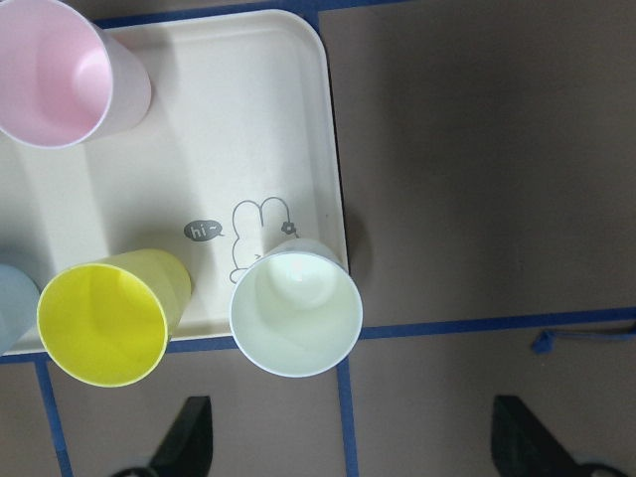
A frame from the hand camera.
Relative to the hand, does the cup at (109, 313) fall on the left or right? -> left
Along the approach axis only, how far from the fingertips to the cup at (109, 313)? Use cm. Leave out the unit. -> 15.7
